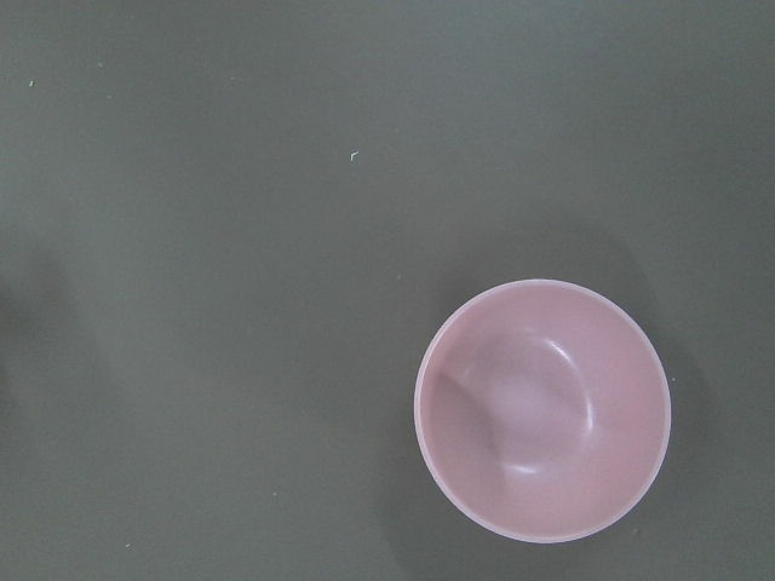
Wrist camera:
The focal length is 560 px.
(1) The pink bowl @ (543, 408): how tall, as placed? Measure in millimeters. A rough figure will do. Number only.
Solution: 44
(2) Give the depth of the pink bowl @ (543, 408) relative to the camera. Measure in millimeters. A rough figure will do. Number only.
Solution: 346
